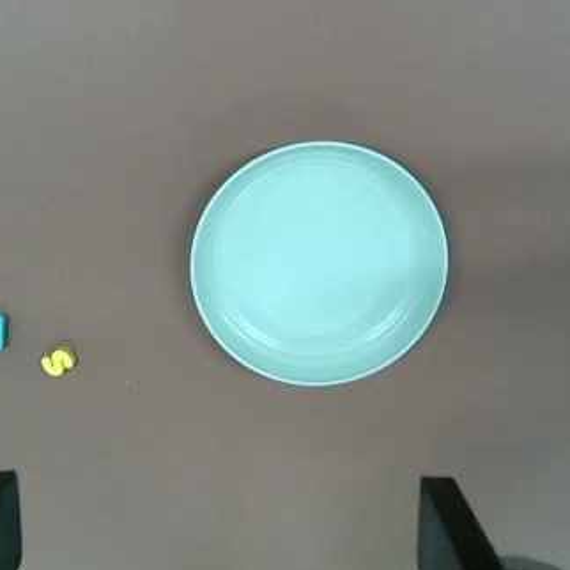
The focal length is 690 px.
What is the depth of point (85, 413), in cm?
58.9
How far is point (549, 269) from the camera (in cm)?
55.9
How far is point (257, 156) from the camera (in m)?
0.528
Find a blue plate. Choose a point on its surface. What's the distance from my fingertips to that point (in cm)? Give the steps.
Where the fingertips would meet: at (226, 491), depth ≈ 16.4 cm
Blue plate: at (321, 246), depth ≈ 54.7 cm
Ahead = object depth − fingertip depth = 54.7 − 16.4 = 38.3 cm
Right of the fingertips ≈ 5.0 cm
Down from the fingertips ≈ -5.6 cm
Total distance = √(ahead² + right² + down²) = √(38.3² + 5.0² + (-5.6)²) = 39.0 cm
